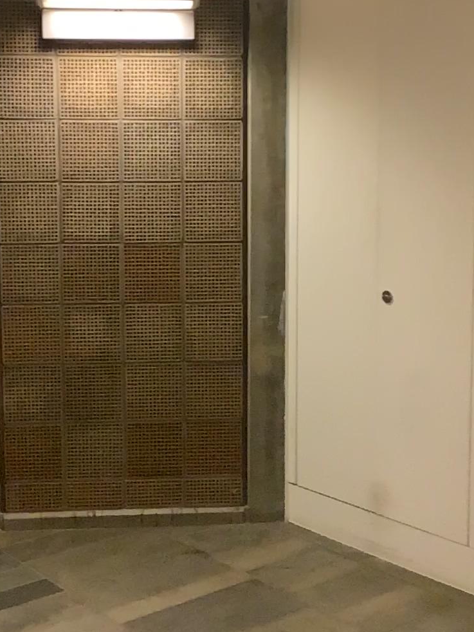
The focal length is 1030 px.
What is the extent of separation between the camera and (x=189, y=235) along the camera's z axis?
4.22 metres

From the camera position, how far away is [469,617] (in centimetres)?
350

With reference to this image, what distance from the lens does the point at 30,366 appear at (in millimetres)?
4229

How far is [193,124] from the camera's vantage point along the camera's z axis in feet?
13.6

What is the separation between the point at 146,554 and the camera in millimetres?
4024

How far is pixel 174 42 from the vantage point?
407 centimetres

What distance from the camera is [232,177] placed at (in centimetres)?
421

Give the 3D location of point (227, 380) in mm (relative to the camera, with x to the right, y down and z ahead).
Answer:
(-39, 271, 4334)

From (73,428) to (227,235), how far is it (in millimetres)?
1033

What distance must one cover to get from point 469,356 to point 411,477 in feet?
1.79

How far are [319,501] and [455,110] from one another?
1.67 m

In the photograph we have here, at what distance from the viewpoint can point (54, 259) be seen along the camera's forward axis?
13.7 feet

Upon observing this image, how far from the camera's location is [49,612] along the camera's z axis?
11.4 feet

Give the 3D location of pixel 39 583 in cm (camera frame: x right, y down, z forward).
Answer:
(-71, 96, 372)

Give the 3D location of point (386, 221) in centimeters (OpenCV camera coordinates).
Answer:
(56, -35, 384)
